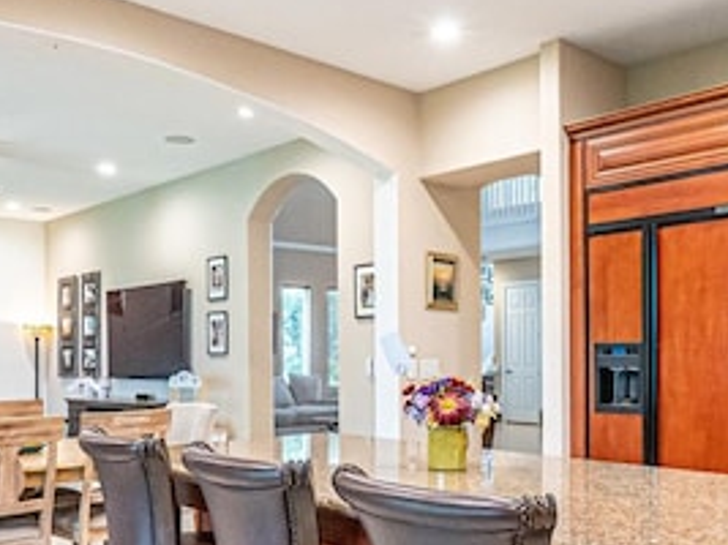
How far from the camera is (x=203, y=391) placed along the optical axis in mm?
7244

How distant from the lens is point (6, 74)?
5.13 m

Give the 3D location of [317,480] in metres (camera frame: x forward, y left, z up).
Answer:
(2.25, 0.13, -0.59)

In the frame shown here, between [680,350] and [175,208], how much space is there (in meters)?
5.27

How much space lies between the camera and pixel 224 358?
7.02 meters

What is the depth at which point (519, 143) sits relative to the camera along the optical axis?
4730 mm

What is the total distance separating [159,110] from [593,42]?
291 centimetres

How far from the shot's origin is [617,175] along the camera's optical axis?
4100 millimetres

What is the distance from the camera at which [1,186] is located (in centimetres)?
812

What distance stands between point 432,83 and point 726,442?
274cm

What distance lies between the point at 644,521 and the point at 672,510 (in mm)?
164

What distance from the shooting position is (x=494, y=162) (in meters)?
4.90

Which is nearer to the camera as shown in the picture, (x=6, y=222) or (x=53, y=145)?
(x=53, y=145)

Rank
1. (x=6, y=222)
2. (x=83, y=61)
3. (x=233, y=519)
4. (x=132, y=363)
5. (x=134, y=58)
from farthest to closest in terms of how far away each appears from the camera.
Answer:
1. (x=6, y=222)
2. (x=132, y=363)
3. (x=83, y=61)
4. (x=134, y=58)
5. (x=233, y=519)

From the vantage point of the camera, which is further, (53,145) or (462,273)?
(53,145)

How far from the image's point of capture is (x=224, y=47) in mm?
4369

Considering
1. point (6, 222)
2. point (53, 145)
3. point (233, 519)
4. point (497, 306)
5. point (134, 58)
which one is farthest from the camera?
point (497, 306)

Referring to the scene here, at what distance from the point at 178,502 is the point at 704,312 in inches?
99.2

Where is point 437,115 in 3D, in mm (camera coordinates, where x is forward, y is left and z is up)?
(5234, -466, 949)

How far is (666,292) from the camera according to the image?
3.85 m

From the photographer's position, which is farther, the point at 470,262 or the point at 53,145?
the point at 53,145

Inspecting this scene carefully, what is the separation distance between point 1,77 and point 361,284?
2627 mm

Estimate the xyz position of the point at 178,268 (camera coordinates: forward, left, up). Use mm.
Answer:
(7728, 1716, 5)
